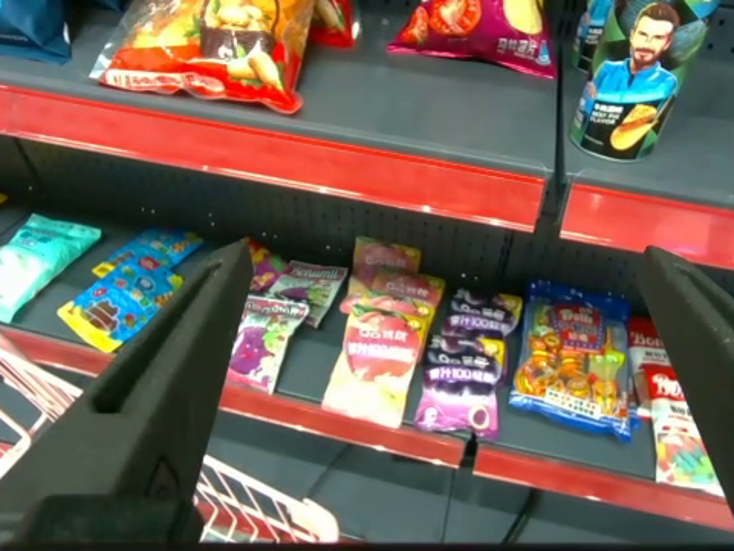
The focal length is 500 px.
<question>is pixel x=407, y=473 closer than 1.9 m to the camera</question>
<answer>Yes</answer>
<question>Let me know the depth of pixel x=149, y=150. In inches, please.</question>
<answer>17.0</answer>
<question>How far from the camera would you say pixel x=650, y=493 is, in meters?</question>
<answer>0.593</answer>
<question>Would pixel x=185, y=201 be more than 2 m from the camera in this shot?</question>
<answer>No</answer>
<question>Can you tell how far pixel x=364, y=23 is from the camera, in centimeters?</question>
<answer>56.8</answer>
